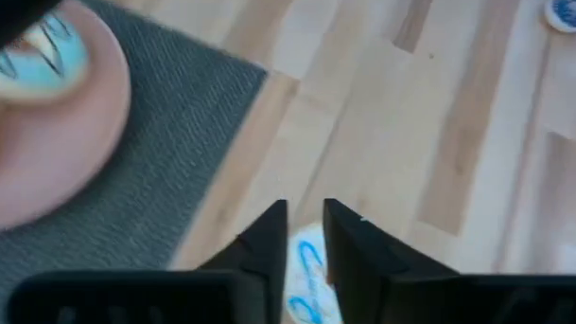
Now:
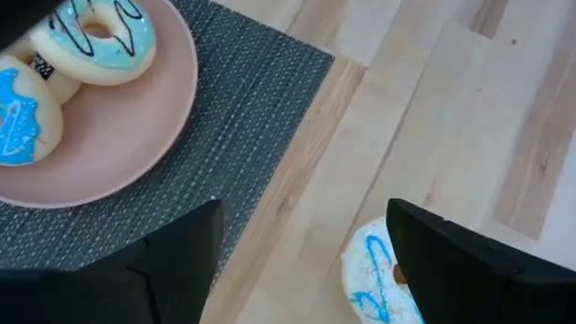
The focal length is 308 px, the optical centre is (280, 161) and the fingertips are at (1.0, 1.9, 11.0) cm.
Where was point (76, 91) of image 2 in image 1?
out of view
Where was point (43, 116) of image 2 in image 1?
out of view
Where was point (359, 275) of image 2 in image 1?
[292, 281]
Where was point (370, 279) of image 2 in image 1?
[302, 284]
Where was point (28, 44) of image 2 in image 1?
out of view
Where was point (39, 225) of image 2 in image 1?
out of view
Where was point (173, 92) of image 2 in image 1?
[102, 111]
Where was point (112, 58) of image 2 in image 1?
[37, 79]
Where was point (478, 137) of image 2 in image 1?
[403, 143]
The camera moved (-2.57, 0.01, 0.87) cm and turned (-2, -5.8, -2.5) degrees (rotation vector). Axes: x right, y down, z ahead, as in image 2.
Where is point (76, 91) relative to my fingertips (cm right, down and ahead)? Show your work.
Match in image 1: out of view, so can't triangulate
Estimated depth ≈ 23.9 cm
Right of the camera ≈ -16.1 cm
Down from the camera ≈ -5.5 cm
Offset = (right, down, depth) − fingertips = (-16.1, -5.5, 23.9) − (1.0, 1.9, 11.0) = (-17.1, -7.4, 12.9) cm
Is that point where the fingertips would close? no
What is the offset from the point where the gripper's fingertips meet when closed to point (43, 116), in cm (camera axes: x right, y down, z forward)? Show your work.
Match in image 1: out of view, so can't triangulate
Estimated depth ≈ 20.5 cm
Right of the camera ≈ -16.0 cm
Down from the camera ≈ -3.1 cm
Offset = (right, down, depth) − fingertips = (-16.0, -3.1, 20.5) − (1.0, 1.9, 11.0) = (-17.0, -5.0, 9.5) cm
Is that point where the fingertips would close? no
